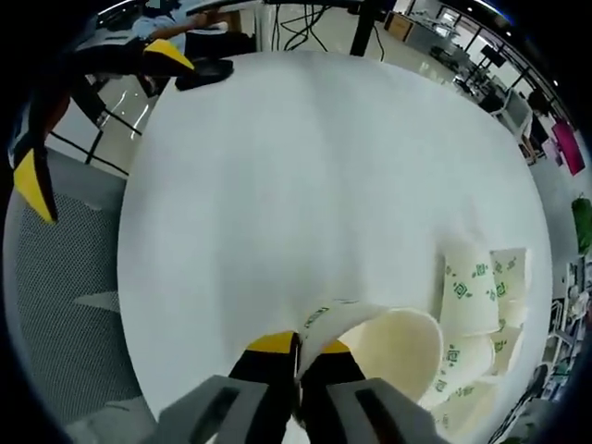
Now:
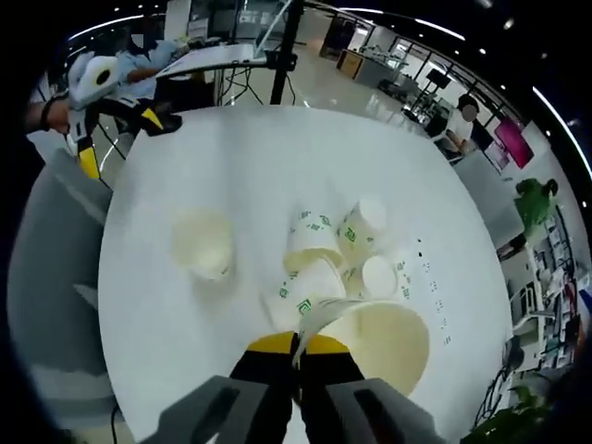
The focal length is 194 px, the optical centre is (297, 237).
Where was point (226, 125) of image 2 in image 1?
[308, 73]
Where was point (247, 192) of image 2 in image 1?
[378, 198]
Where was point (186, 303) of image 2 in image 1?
hidden
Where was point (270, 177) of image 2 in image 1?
[403, 170]
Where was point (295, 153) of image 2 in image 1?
[420, 133]
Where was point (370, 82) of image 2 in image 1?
[421, 47]
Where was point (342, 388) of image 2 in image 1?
on the gripper
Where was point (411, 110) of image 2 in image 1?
[465, 82]
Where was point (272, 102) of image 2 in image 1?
[353, 52]
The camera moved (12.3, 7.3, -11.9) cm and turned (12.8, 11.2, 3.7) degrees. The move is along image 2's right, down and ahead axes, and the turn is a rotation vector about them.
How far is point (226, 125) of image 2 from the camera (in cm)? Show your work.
Match in image 1: (308, 73)
Lens distortion: too large to triangulate
Estimated depth ≈ 37.9 cm
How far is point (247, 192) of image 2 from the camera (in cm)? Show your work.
Match in image 1: (378, 198)
Lens distortion: too large to triangulate
Estimated depth ≈ 30.7 cm
